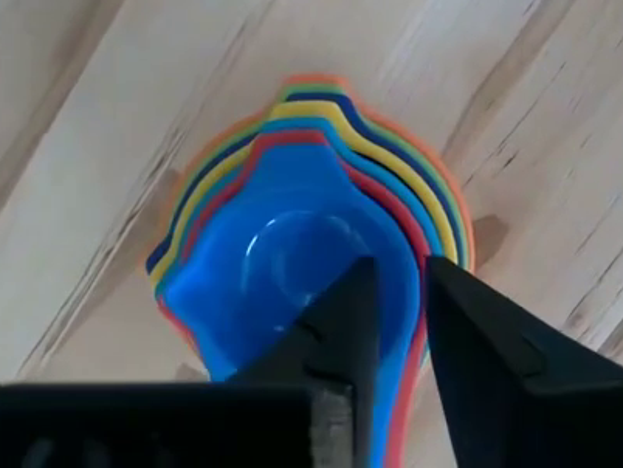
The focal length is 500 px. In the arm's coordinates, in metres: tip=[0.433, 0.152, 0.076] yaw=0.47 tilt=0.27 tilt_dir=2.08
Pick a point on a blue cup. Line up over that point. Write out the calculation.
Blue cup: at (279, 259)
Where the gripper would land: (403, 269)
Offset right in the picture ≈ -0.029 m
Offset up in the picture ≈ 0.001 m
Picture right, in the arm's axes = (cos(yaw), sin(yaw)) = (cos(0.47), sin(0.47)) = (0.892, 0.453)
Picture up, in the arm's axes = (-sin(yaw), cos(yaw)) = (-0.453, 0.892)
Move = offset right · picture right + offset up · picture up = -0.029 · (0.892, 0.453) + 0.001 · (-0.453, 0.892) = (-0.026, -0.012) m
New position = tip + move = (0.433, 0.152) + (-0.026, -0.012) = (0.407, 0.140) m
Length of the move = √((-0.026)² + (-0.012)²) = 0.029 m
Lined up before moving (within 0.02 m)? 0.029 ≥ 0.02, so no
